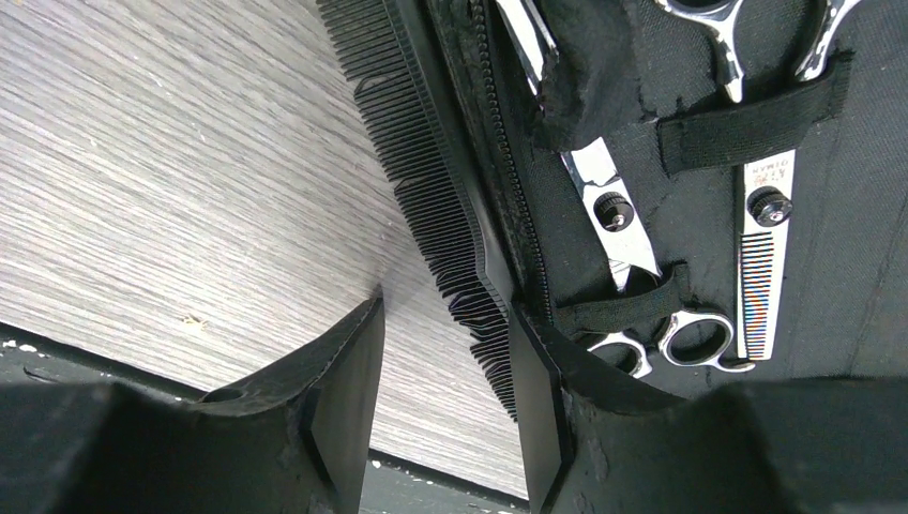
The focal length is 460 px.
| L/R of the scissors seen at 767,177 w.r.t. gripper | Right. |
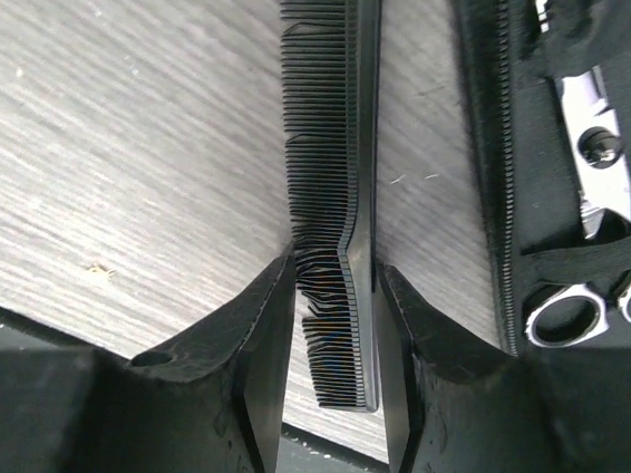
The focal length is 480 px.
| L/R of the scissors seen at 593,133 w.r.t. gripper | Right. |
